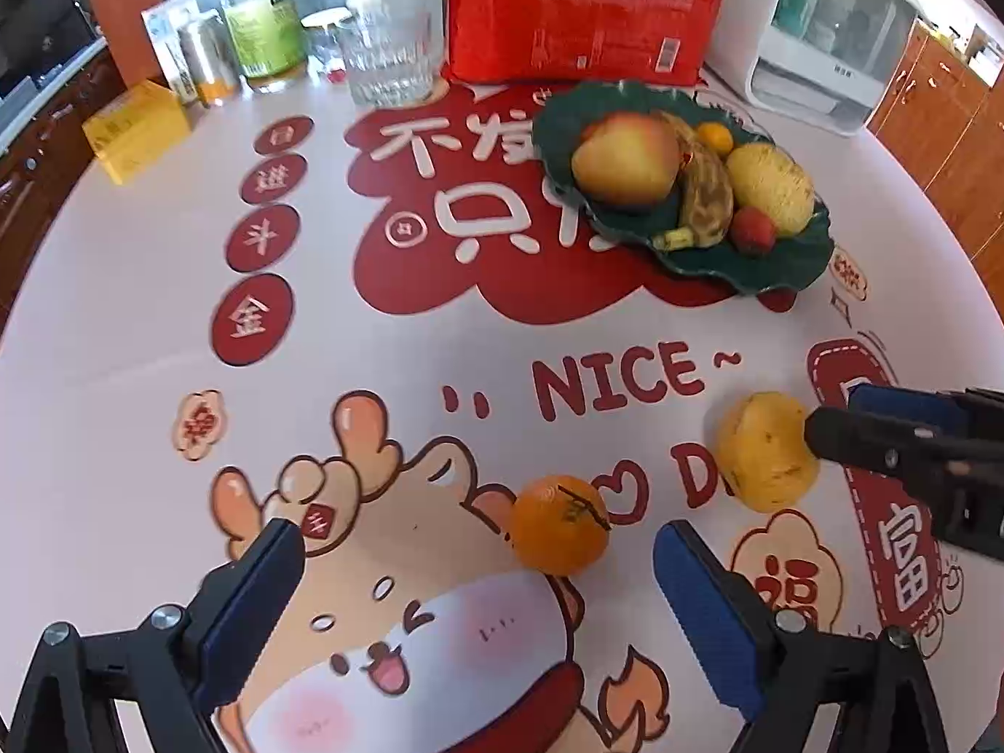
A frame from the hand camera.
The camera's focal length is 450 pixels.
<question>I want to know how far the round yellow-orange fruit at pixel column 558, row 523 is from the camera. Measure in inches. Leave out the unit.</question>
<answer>6</answer>
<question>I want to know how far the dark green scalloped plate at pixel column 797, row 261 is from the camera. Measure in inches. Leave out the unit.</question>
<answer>9</answer>
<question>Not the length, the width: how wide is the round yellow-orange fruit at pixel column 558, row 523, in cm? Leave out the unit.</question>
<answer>4</answer>
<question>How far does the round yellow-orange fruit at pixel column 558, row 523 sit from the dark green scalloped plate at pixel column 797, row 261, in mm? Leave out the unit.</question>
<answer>250</answer>
